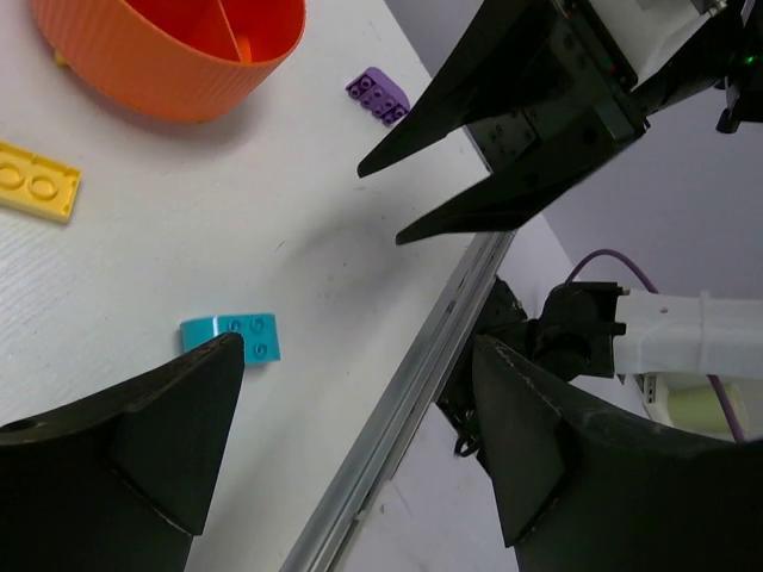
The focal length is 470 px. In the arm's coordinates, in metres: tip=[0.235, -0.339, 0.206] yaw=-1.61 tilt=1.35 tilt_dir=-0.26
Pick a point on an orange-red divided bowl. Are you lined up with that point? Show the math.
Orange-red divided bowl: at (179, 60)
Going straight down, the gripper lands at: (145, 402)
Error right in the picture ≈ -0.044 m, ignoring height (the point only appears right of the landing spot because of the viewpoint)
Error up in the picture ≈ 0.167 m
Picture right, in the arm's axes = (cos(yaw), sin(yaw)) = (cos(-1.61), sin(-1.61)) = (-0.039, -0.999)
Picture up, in the arm's axes = (-sin(yaw), cos(yaw)) = (0.999, -0.039)
Move = error right × picture right + error up × picture up = -0.044 × (-0.039, -0.999) + 0.167 × (0.999, -0.039) = (0.169, 0.037) m
Target = tip + move = (0.235, -0.339) + (0.169, 0.037) = (0.404, -0.302) m
Length of the move = √(0.169² + 0.037²) = 0.173 m
Lined up (within 0.02 m)? 0.173 ≥ 0.02, so no
